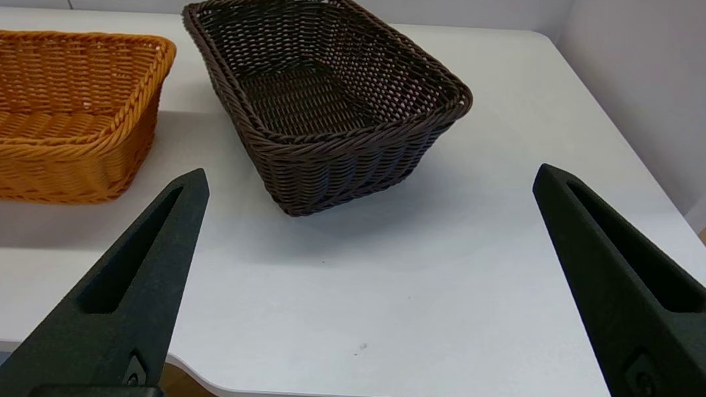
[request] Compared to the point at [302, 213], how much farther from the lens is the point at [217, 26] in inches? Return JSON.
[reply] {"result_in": 4.0}
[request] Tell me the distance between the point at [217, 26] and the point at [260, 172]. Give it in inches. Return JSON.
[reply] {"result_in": 9.2}
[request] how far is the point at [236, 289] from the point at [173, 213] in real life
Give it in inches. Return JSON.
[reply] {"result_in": 9.6}
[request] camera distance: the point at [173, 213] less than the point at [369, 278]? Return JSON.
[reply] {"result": true}
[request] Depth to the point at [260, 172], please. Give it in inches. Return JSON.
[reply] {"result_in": 14.3}
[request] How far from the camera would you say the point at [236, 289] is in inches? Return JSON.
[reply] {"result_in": 13.0}
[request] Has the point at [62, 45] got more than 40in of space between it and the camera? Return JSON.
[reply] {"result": false}
